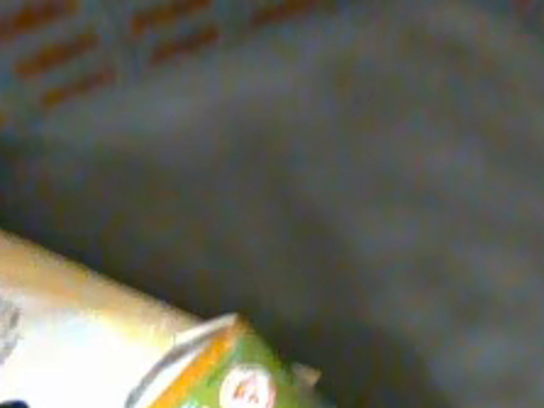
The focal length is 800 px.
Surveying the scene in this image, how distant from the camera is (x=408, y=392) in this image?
268mm

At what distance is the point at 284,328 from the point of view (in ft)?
0.89

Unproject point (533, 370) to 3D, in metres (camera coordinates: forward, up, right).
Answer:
(0.267, -0.058, 0.090)

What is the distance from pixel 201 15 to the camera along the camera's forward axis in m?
0.26

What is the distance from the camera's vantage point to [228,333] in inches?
9.31

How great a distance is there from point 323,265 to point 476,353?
0.200 feet

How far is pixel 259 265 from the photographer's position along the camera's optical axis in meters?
0.28

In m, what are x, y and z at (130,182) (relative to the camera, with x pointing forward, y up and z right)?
(0.282, 0.008, -0.046)

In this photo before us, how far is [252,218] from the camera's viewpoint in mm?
279

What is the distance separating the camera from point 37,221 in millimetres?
282

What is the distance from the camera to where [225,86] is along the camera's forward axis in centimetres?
28.4

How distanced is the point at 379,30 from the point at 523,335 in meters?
0.12

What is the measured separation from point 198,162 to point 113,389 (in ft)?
0.26

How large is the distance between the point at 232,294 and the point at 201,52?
83 millimetres

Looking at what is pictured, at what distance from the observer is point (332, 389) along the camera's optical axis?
0.27m

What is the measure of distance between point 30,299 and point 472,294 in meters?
0.14

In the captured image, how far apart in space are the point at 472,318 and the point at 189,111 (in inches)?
4.80

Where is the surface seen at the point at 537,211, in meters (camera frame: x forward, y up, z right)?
(0.276, -0.003, 0.096)
